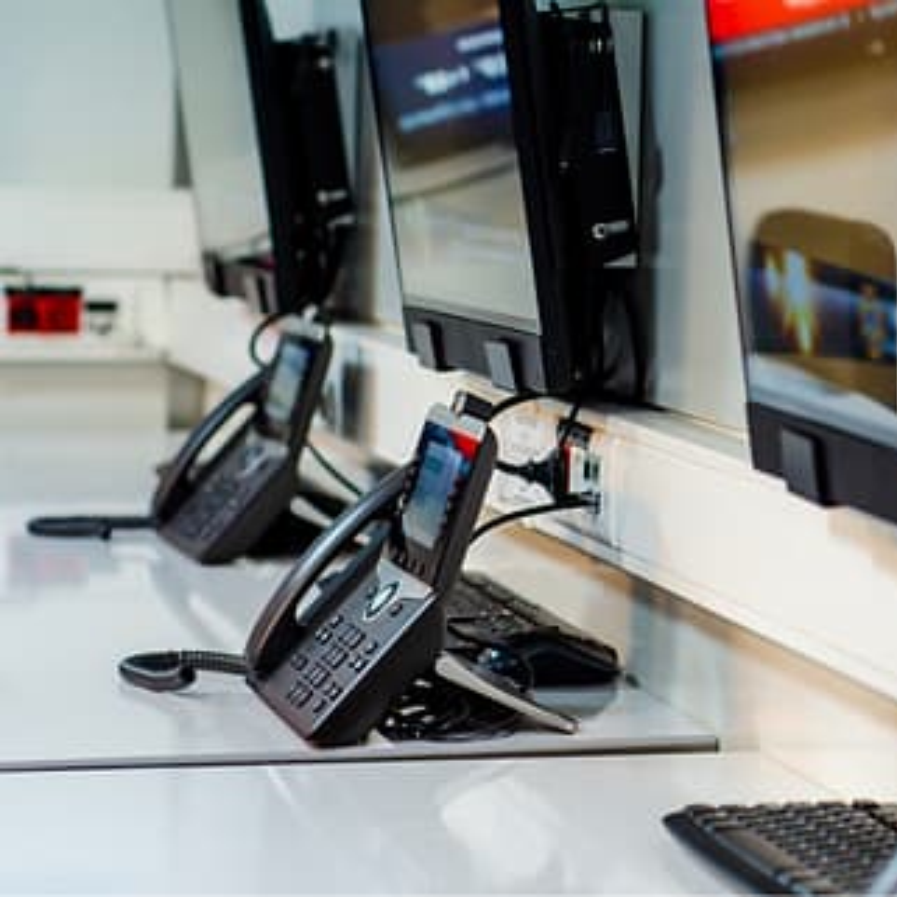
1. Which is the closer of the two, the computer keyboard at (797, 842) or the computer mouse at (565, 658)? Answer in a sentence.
From the camera's viewpoint, the closer of the computer keyboard at (797, 842) and the computer mouse at (565, 658) is the computer keyboard.
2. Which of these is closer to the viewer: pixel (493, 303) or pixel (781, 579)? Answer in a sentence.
Between pixel (493, 303) and pixel (781, 579), the one closer to the camera is pixel (781, 579).
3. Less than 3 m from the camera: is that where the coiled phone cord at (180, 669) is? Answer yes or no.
Yes.
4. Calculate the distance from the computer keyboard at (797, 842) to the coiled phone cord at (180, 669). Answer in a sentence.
As the crow flies, the computer keyboard at (797, 842) to the coiled phone cord at (180, 669) is 0.59 m.
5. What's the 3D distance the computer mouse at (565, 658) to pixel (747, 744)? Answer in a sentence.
The distance separating the computer mouse at (565, 658) and pixel (747, 744) is roughly 0.18 m.
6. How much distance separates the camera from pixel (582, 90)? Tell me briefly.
The range from the camera to pixel (582, 90) is 2.17 m.
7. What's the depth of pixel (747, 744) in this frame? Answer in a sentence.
The estimated depth of pixel (747, 744) from the camera is 2.08 m.
